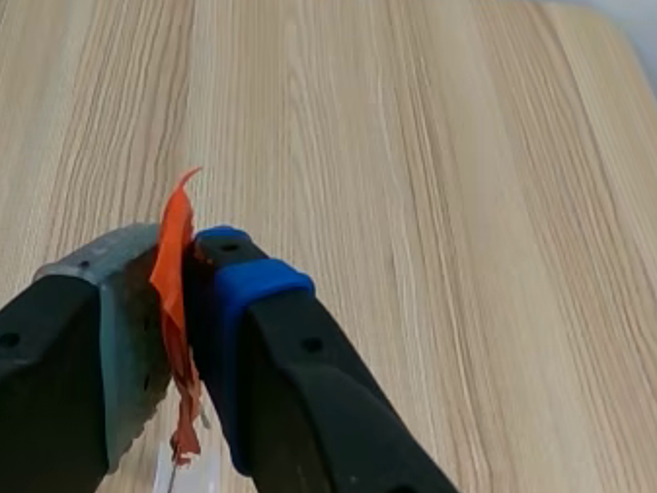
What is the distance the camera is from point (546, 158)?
0.595m

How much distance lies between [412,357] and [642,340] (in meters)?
0.159

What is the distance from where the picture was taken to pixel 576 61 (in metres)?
0.676

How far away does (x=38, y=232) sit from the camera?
1.496 ft

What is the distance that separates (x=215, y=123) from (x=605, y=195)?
0.293 metres

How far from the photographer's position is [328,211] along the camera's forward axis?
51.9 centimetres

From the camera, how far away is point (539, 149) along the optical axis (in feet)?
1.965

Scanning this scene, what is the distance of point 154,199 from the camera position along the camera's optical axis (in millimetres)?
491

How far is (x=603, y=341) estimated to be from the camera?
19.88 inches

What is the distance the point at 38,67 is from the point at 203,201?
166mm

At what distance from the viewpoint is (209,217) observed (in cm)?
49.2

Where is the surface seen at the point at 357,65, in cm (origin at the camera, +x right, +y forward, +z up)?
(2.2, 61.2, 14.5)

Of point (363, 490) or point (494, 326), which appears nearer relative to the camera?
point (363, 490)

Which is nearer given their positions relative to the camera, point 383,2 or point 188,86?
point 188,86

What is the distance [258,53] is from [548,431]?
13.59 inches

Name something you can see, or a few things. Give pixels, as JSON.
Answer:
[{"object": "tag", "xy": [174, 264]}]

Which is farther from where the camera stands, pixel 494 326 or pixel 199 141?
pixel 199 141

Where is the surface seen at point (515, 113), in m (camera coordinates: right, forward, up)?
(0.146, 0.617, 0.105)
